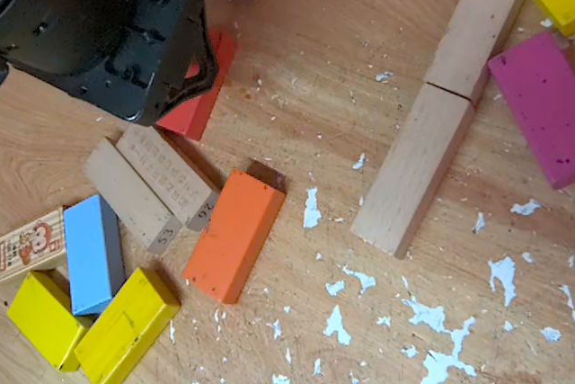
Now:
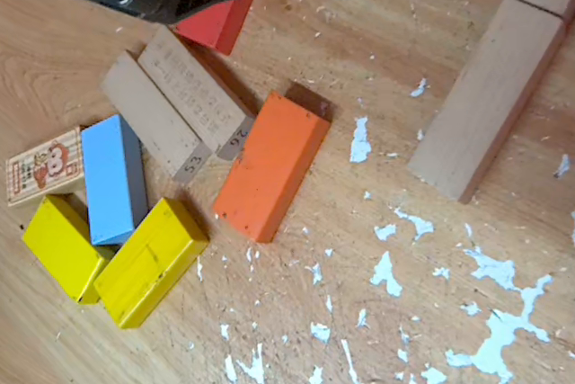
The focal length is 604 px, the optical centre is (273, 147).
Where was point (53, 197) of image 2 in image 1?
[36, 273]
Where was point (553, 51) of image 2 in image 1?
[465, 127]
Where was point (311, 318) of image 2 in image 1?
[273, 371]
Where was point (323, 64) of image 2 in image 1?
[278, 144]
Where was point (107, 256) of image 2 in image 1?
[87, 325]
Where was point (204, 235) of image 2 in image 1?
[176, 300]
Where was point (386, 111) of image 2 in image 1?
[333, 182]
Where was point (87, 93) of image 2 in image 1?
[69, 177]
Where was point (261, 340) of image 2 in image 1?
out of view
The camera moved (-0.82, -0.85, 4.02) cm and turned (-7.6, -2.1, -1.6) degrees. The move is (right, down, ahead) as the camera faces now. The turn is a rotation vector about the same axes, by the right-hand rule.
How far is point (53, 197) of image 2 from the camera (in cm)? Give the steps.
Match in image 1: (36, 273)
Lens distortion: small, but non-square pixels can throw off triangulation
Depth ~ 34.4 cm
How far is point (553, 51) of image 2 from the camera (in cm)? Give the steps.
Match in image 1: (465, 127)
Lens distortion: small, but non-square pixels can throw off triangulation
Depth ~ 23.9 cm
